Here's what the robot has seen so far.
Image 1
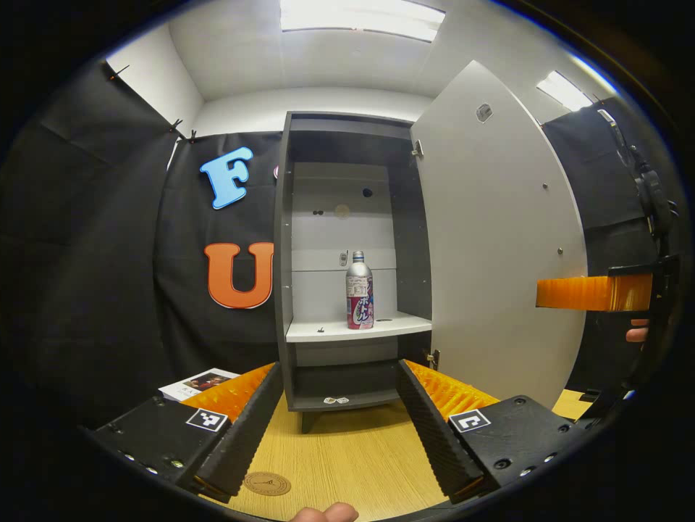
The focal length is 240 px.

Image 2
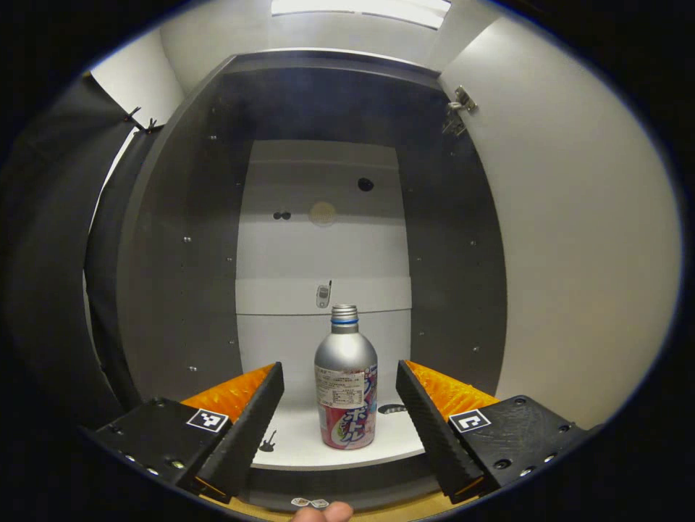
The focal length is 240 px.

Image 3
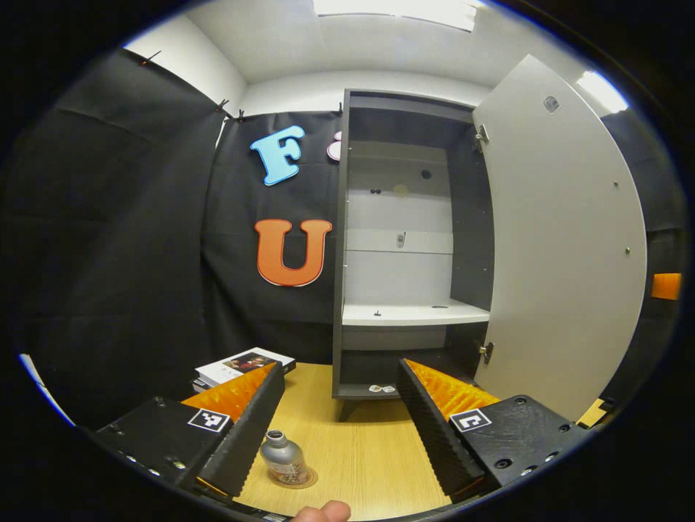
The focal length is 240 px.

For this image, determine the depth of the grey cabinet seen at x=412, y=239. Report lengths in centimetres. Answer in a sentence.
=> In this image, the depth of the grey cabinet seen at x=412, y=239 is roughly 67.8 cm.
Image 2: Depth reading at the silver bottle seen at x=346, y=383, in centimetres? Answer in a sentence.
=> Measured from the camera, the silver bottle seen at x=346, y=383 is 16.6 cm away.
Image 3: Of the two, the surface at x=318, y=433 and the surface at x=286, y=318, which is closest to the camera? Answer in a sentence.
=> Between the surface at x=318, y=433 and the surface at x=286, y=318, the one that comes first in depth is the surface at x=318, y=433.
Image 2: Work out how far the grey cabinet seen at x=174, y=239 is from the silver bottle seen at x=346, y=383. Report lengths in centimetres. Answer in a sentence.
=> In the real scene, the grey cabinet seen at x=174, y=239 and the silver bottle seen at x=346, y=383 are separated by 21.4 cm, point to point.
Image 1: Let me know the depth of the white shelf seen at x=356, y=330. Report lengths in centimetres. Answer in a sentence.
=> The picture puts the white shelf seen at x=356, y=330 at a depth of 47.8 cm.
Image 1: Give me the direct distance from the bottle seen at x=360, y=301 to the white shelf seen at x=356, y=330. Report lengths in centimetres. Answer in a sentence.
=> The distance from the bottle seen at x=360, y=301 to the white shelf seen at x=356, y=330 is 7.3 cm.
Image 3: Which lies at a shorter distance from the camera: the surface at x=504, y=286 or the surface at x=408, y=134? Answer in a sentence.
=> Comparing how far the surface at x=504, y=286 and the surface at x=408, y=134 are from the camera, the nearer is the surface at x=504, y=286.
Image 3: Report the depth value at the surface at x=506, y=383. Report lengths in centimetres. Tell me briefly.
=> The scene depth at the surface at x=506, y=383 is 30.0 cm.
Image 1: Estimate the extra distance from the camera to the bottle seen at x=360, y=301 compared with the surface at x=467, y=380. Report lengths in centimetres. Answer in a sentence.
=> Behind the surface at x=467, y=380, at a greater camera distance, sits the bottle seen at x=360, y=301, by 15.7 cm.
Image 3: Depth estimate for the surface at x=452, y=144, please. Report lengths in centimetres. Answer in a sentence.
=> The z-distance from the camera to the surface at x=452, y=144 is 61.0 cm.
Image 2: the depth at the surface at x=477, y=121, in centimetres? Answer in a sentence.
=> The camera sees the surface at x=477, y=121 at a depth of 20.1 cm.
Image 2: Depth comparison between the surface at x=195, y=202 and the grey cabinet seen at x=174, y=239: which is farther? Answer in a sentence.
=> Comparing the surface at x=195, y=202 with the grey cabinet seen at x=174, y=239, the object at greater depth is the surface at x=195, y=202.
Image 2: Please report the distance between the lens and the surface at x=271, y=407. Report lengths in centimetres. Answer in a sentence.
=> The range from the camera to the surface at x=271, y=407 is 11.1 cm.
